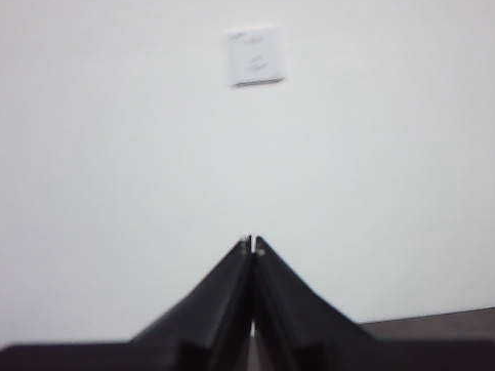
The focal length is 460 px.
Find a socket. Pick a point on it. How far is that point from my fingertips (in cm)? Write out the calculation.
Where the fingertips would meet: pixel (251, 252), depth ≈ 13.3 cm
Socket: pixel (256, 54), depth ≈ 84.3 cm
Forward = object depth − fingertip depth = 84.3 − 13.3 = 71.0 cm
Right of the fingertips ≈ 0.9 cm
Down from the fingertips ≈ -21.5 cm
Distance = √(forward² + right² + down²) = √(71.0² + 0.9² + (-21.5)²) = 74.2 cm
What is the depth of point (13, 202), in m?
0.824
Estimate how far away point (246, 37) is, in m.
0.843
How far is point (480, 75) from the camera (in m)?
0.859
